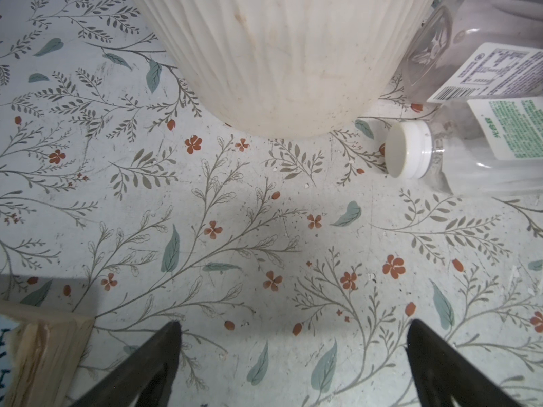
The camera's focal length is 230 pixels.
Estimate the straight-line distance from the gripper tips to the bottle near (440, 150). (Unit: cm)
15.2 centimeters
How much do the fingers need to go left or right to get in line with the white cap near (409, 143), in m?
0.083 meters to the right
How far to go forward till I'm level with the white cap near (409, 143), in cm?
10.0 centimeters
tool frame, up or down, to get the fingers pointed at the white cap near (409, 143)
up
